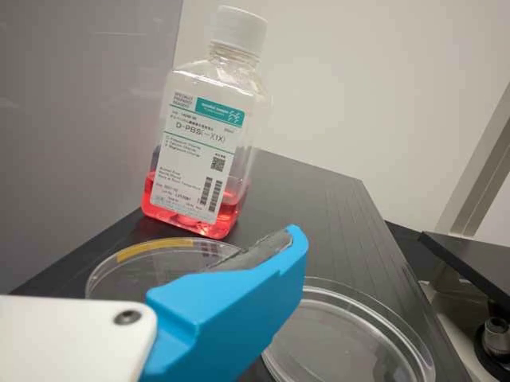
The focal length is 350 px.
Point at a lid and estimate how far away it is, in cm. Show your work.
Pixel: (240, 29)
Edge pixels: (214, 21), (265, 37)
Span in pixels = √((265 - 214)² + (37 - 21)²) = 53 px
Real span ≈ 3.8 cm
Distance from the camera = focal length · real span / span in pixels = 350 · 3.8 / 53 = 25.1 cm
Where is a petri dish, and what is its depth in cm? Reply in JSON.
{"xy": [340, 336], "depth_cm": 20.5}
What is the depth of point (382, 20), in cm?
90.5
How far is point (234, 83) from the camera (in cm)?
24.7
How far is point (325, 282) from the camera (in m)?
0.24
